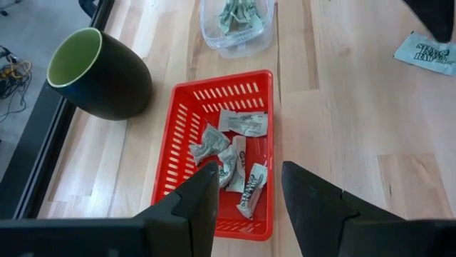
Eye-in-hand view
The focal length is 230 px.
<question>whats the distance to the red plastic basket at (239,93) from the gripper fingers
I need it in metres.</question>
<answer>My estimate: 0.155 m.</answer>
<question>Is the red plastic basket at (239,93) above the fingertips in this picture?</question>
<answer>Yes.</answer>
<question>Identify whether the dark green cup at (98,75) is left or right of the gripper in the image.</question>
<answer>I'd say left.</answer>
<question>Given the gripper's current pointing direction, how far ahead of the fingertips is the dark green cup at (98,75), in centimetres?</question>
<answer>16.7 cm more.</answer>
